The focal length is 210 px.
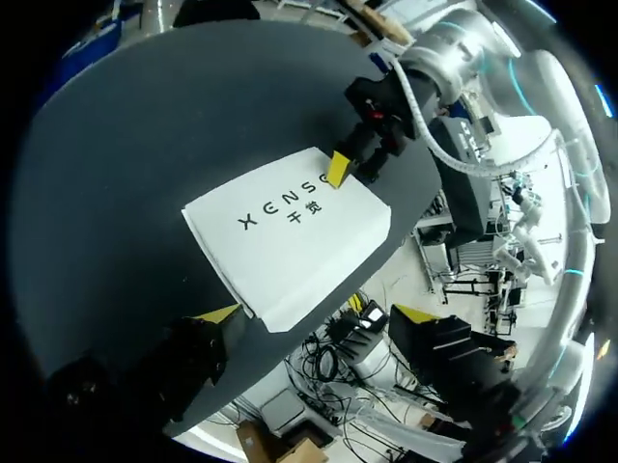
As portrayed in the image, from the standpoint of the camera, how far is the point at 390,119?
200mm

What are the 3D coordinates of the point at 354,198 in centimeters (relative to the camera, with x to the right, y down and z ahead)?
(4.3, -4.7, 23.1)

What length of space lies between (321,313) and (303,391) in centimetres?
89.7

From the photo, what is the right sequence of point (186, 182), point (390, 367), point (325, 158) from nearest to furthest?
point (186, 182)
point (325, 158)
point (390, 367)

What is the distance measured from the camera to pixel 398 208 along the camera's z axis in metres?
0.42

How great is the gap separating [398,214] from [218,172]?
0.36 metres

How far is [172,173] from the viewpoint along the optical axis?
0.662ft

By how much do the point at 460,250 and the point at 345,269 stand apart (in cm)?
193.9

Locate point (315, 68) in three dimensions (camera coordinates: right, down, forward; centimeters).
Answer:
(-0.6, -39.1, 34.6)

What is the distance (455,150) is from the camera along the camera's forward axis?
0.80 meters

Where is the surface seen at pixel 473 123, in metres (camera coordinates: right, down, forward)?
(2.912, -2.154, 2.496)

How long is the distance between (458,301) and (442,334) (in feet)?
9.89

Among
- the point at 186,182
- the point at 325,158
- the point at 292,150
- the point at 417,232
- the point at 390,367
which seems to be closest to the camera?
the point at 186,182

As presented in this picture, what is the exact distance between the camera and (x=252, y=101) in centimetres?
26.5

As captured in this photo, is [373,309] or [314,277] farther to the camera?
[373,309]

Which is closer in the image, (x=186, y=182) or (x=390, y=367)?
(x=186, y=182)

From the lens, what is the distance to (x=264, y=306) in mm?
151

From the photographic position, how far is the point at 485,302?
3.26 m

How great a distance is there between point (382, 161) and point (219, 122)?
24.6cm

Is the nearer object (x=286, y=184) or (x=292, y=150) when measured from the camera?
(x=286, y=184)

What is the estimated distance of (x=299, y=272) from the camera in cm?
17.2

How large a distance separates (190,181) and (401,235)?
15.71 inches

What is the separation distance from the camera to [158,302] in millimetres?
180
